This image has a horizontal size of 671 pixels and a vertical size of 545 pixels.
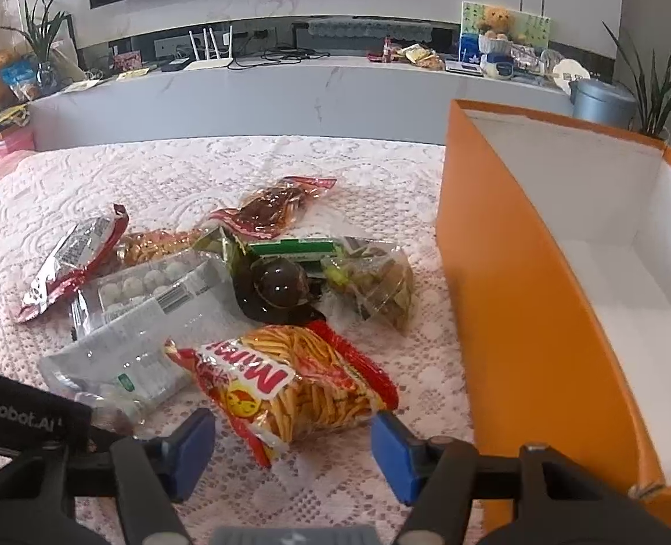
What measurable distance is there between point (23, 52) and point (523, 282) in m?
2.624

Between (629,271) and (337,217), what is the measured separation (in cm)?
29.8

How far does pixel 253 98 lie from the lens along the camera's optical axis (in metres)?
1.676

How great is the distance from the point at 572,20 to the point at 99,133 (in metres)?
2.259

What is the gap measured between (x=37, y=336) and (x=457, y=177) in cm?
34.5

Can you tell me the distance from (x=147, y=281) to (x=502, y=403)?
0.246 m

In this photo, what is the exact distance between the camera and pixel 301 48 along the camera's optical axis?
70.46 inches

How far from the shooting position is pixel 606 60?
156.1cm

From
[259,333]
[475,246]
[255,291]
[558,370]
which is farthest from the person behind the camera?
[255,291]

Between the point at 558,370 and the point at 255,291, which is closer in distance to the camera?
the point at 558,370

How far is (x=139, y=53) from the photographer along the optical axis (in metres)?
1.812

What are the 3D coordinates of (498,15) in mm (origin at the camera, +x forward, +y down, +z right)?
(1525, -1102, 712)

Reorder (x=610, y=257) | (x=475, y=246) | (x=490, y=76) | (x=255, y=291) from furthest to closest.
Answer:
(x=490, y=76), (x=610, y=257), (x=255, y=291), (x=475, y=246)

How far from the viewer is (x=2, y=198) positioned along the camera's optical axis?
50.9 cm

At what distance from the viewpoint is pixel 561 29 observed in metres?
1.532

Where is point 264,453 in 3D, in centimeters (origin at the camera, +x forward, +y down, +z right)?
(18.7, 8.4, -3.2)

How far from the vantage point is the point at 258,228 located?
38.1 centimetres

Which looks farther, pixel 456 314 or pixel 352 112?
pixel 352 112

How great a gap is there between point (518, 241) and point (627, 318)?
0.692 feet

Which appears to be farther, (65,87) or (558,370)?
(65,87)

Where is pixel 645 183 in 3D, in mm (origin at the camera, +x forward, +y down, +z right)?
(333, -93, 299)

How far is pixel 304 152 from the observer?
547mm

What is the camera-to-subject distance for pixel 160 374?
24.6 centimetres
